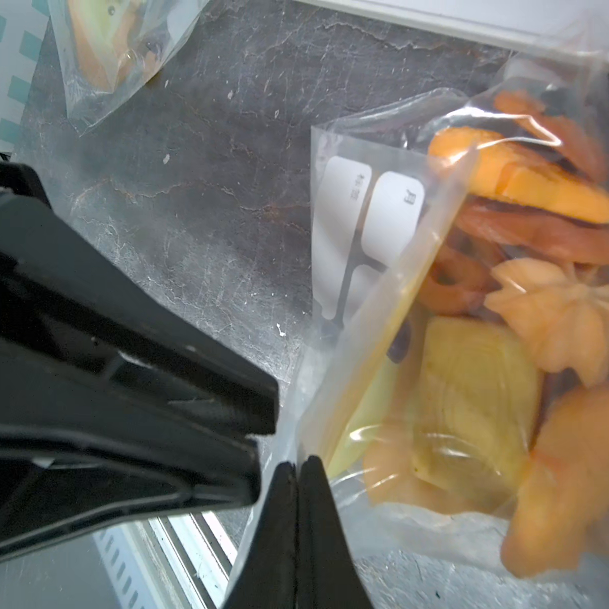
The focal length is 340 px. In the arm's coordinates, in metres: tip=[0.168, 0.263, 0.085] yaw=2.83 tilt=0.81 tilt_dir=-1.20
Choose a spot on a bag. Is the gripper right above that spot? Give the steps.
Bag: at (117, 39)
Going straight down, the gripper lands at: (295, 489)
Error right in the image: about -0.216 m
Error up in the image: about 0.276 m
Image right, in the arm's axes = (cos(yaw), sin(yaw)) = (cos(2.83), sin(2.83)) = (-0.952, 0.307)
Image up, in the arm's axes = (-sin(yaw), cos(yaw)) = (-0.307, -0.952)
Move = error right * image right + error up * image up = -0.216 * (-0.952, 0.307) + 0.276 * (-0.307, -0.952) = (0.121, -0.329) m
New position = tip + move = (0.168, 0.263) + (0.121, -0.329) = (0.289, -0.066) m
Distance to move = sqrt(0.121^2 + (-0.329)^2) = 0.351 m
Lined up (within 0.02 m)? 0.351 >= 0.02, so no
